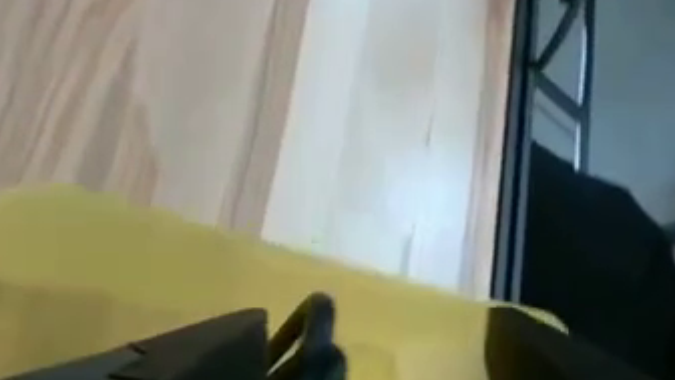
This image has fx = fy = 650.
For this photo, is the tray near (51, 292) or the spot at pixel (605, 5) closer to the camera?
Going with the tray near (51, 292).
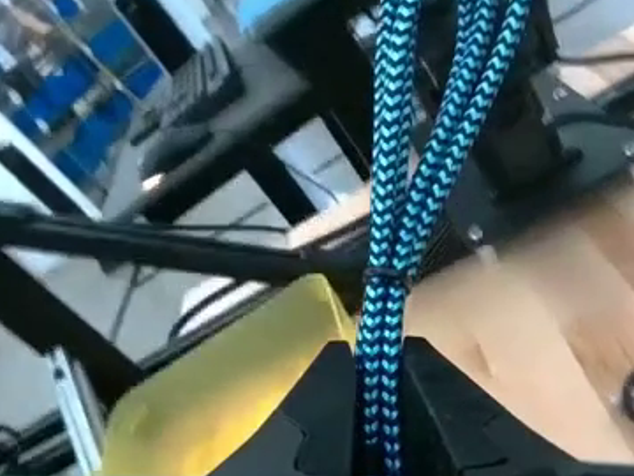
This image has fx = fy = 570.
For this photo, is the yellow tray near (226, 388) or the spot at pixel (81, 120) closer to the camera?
Going with the yellow tray near (226, 388).
